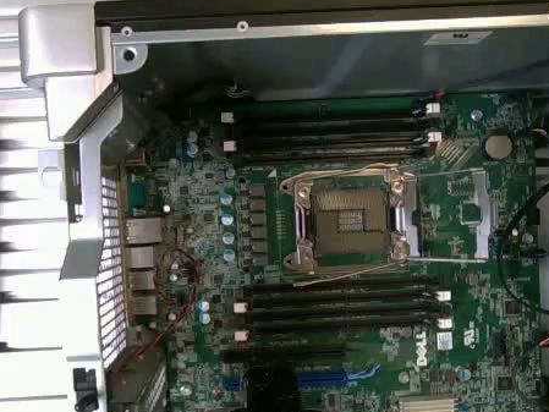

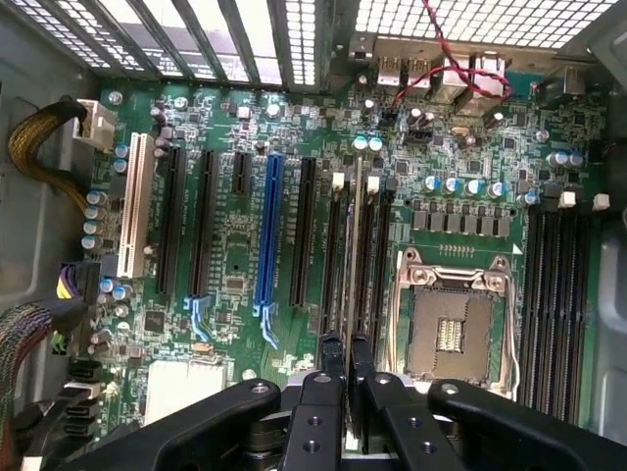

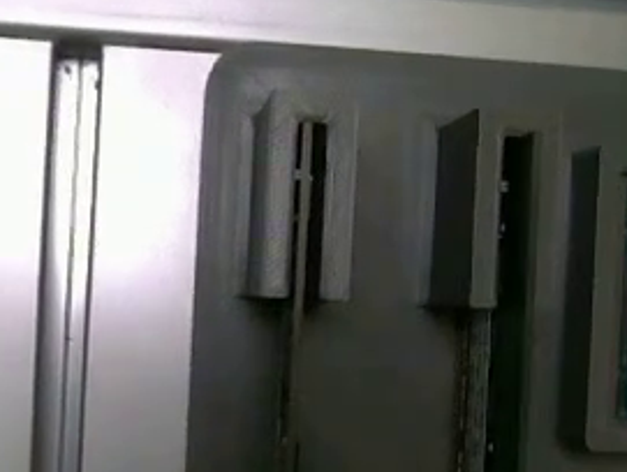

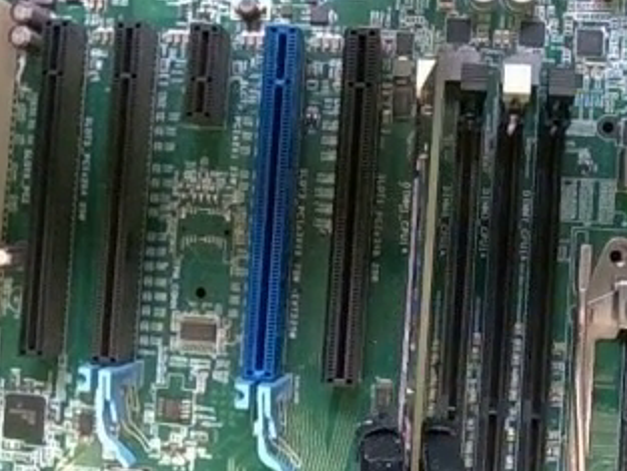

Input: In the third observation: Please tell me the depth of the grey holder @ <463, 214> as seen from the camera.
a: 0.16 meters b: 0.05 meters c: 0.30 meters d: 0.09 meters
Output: a: 0.16 meters
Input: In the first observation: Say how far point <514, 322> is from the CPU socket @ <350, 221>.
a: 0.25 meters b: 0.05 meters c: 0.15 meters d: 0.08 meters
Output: c: 0.15 meters
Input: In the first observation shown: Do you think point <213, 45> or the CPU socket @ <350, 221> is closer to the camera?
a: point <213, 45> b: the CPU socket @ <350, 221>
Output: a: point <213, 45>
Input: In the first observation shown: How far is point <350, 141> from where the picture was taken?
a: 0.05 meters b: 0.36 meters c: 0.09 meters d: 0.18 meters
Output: b: 0.36 meters
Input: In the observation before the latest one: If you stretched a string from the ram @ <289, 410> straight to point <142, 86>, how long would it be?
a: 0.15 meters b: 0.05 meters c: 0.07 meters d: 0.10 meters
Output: c: 0.07 meters
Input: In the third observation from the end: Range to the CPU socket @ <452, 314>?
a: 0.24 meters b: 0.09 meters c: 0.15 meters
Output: a: 0.24 meters
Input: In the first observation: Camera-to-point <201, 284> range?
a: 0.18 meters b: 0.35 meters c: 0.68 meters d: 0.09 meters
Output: b: 0.35 meters
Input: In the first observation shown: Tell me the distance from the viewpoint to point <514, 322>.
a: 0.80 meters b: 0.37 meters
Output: b: 0.37 meters
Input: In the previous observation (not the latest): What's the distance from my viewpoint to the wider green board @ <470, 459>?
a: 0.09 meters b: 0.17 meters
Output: b: 0.17 meters
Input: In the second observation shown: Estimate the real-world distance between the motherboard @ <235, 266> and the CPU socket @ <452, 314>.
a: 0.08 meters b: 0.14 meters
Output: b: 0.14 meters
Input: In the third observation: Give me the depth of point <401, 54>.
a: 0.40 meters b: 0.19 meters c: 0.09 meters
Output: b: 0.19 meters
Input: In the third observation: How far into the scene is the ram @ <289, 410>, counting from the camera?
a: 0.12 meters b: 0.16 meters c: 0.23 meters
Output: b: 0.16 meters
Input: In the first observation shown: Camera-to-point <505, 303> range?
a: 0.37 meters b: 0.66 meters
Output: a: 0.37 meters
